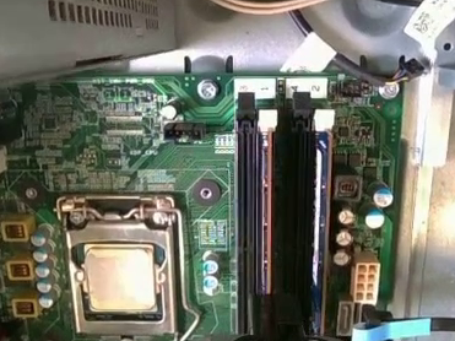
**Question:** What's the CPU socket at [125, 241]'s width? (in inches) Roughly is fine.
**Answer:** roughly 2 in

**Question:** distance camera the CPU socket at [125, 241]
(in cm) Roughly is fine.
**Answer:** roughly 21 cm

